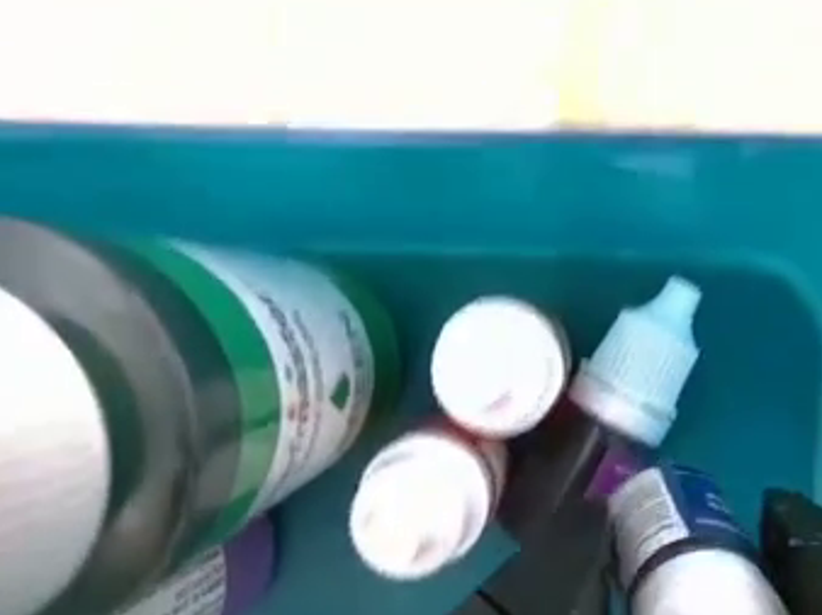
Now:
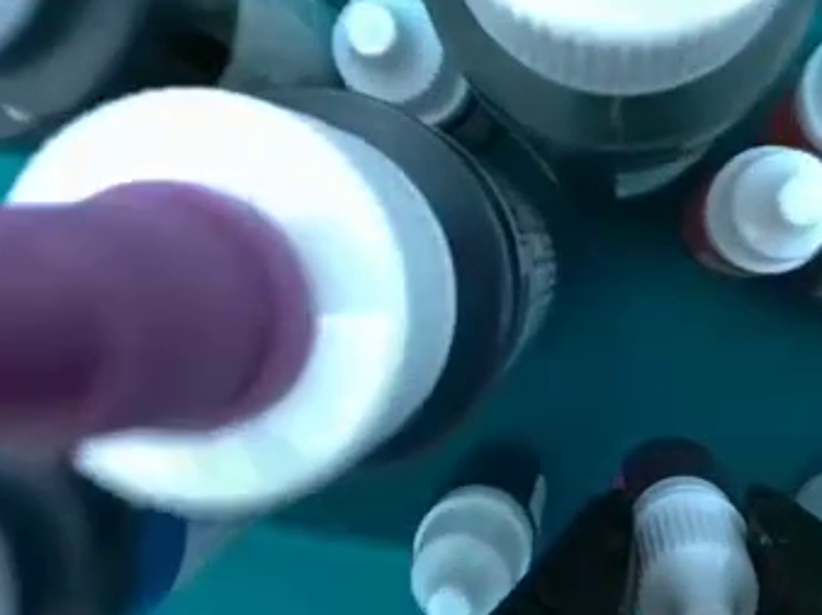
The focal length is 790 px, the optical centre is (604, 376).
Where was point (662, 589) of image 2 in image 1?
moved
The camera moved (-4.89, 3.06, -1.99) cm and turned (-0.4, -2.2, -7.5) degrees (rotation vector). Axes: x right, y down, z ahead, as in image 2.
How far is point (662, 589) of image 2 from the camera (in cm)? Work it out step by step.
In image 1: it moved, so can't triangulate
Depth ≈ 8.8 cm
